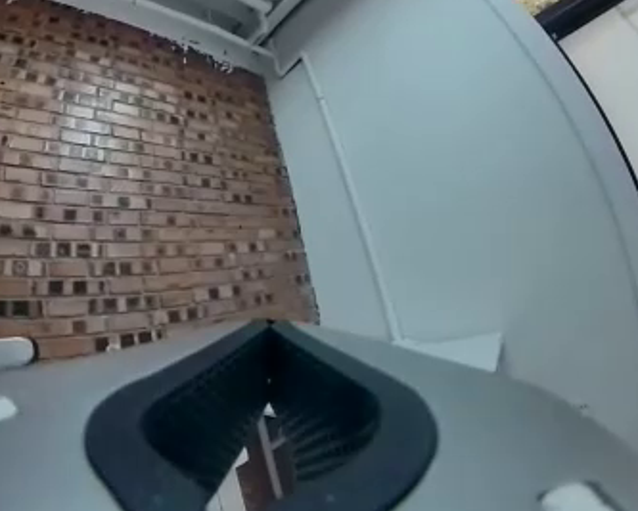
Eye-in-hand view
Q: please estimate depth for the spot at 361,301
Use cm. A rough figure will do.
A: 137 cm
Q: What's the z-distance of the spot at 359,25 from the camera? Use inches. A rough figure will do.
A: 46 in
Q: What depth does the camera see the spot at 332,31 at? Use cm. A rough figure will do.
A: 128 cm
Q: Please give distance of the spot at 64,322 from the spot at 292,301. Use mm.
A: 958 mm
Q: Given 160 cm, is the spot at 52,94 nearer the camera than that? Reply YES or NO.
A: YES
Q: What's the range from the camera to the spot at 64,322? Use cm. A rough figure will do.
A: 69 cm
